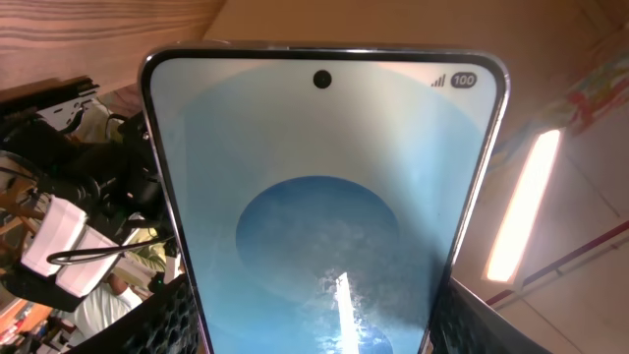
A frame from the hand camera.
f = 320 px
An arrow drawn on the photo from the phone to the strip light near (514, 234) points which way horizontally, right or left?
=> right
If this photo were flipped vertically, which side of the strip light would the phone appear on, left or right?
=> left
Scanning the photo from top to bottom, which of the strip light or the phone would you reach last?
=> the strip light
